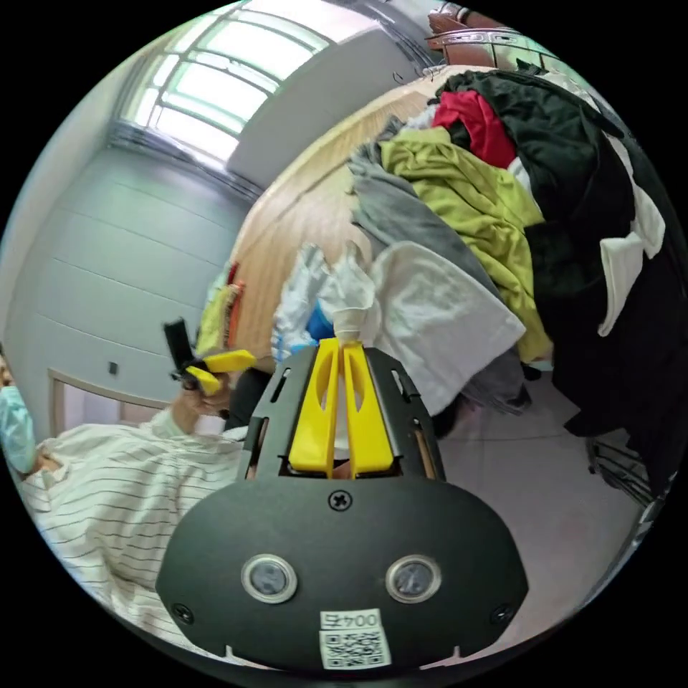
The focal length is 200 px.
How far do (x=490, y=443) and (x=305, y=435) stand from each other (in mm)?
900

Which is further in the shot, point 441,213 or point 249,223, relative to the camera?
point 249,223

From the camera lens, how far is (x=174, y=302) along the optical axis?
5.033 ft

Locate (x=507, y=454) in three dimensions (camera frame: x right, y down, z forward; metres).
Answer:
(0.645, 0.424, 0.567)

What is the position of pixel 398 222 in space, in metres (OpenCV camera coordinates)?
(0.075, -0.179, 0.249)

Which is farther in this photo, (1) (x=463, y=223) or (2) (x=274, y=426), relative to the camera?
(1) (x=463, y=223)

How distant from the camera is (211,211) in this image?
1802 millimetres

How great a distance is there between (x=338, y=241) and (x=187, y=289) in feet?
6.642

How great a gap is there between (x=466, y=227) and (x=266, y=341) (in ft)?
1.934

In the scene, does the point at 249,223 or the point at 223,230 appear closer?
the point at 249,223

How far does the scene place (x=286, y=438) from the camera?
0.215ft

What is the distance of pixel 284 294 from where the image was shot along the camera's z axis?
0.575 meters

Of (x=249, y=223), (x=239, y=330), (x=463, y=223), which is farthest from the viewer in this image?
(x=249, y=223)

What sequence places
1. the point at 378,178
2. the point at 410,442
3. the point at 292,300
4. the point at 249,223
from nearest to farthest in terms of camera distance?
the point at 410,442 → the point at 378,178 → the point at 292,300 → the point at 249,223

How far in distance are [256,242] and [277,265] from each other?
554mm

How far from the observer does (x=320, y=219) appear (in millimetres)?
576

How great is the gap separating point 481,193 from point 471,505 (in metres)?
0.352

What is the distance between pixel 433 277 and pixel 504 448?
80.3cm

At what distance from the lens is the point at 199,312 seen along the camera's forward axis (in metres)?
1.735

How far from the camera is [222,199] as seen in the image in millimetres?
1885

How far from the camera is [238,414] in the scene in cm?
57.0

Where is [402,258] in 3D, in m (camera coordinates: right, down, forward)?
(0.079, -0.124, 0.257)

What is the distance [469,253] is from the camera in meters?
0.194
